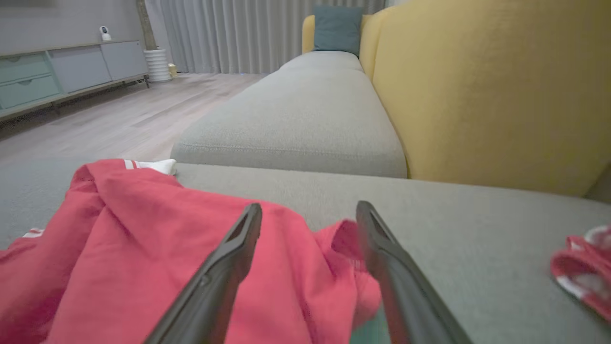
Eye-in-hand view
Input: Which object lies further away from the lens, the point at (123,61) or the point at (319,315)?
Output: point at (123,61)
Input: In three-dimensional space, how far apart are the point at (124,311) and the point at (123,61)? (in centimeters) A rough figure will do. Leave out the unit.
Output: 312
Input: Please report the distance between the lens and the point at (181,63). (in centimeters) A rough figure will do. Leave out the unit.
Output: 348
